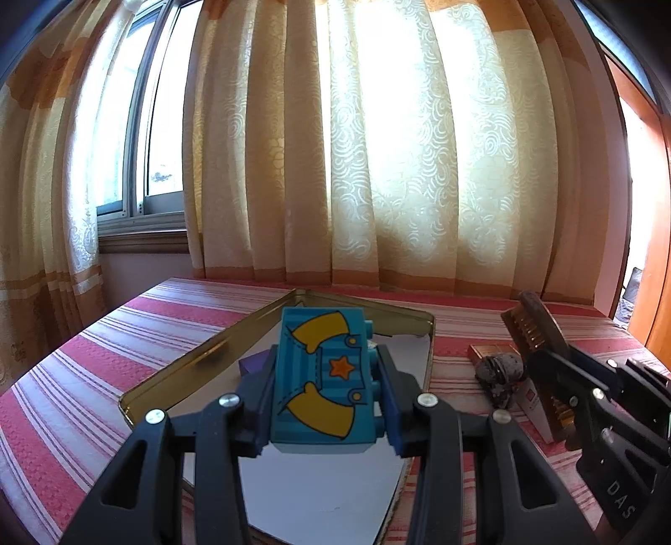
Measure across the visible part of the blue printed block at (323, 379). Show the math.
Physical span: about 4.0 cm
Opposite edges: (274, 379), (376, 380)
Span in the image = sqrt((376 - 274)^2 + (380 - 379)^2) = 102 px
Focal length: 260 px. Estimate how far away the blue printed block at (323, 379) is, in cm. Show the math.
Distance = focal length * physical span / span in the image = 260 * 4.0 / 102 = 10.2 cm
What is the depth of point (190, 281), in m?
0.526
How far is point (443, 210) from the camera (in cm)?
41.9
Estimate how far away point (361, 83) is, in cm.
36.2
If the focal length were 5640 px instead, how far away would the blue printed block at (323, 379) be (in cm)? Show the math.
Distance = focal length * physical span / span in the image = 5640 * 4.0 / 102 = 221.2 cm
